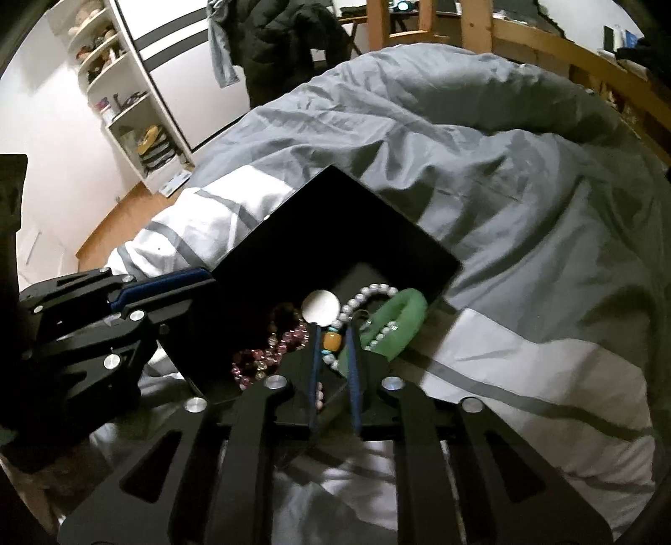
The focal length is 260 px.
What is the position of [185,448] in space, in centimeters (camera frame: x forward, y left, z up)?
(4.8, 4.0, -4.7)

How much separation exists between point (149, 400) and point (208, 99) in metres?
2.03

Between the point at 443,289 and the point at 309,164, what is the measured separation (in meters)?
0.16

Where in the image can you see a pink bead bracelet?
(269, 356)

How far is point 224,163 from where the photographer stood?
249 mm

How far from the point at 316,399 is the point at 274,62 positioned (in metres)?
1.34

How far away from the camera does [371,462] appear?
14.5 cm

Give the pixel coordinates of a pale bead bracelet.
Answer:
[369,291]

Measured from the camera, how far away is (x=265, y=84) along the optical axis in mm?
1009

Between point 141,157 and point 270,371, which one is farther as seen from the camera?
point 141,157

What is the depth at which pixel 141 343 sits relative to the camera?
0.266ft

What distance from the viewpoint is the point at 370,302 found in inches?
8.22

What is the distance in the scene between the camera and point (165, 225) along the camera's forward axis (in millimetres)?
180

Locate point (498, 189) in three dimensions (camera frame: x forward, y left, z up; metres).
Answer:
(0.189, -0.144, 0.073)

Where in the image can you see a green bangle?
(399,319)

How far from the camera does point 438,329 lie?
17.3 cm

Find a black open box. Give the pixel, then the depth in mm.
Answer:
(336,218), 207 mm

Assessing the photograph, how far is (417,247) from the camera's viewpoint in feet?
0.56

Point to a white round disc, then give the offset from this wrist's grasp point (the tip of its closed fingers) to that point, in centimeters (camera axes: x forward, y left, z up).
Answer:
(321, 307), offset (7.7, 1.3, 0.8)

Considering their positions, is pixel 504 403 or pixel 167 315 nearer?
pixel 167 315

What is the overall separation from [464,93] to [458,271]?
272mm

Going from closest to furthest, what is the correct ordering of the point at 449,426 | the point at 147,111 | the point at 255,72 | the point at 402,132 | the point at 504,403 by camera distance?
the point at 449,426 < the point at 504,403 < the point at 402,132 < the point at 255,72 < the point at 147,111
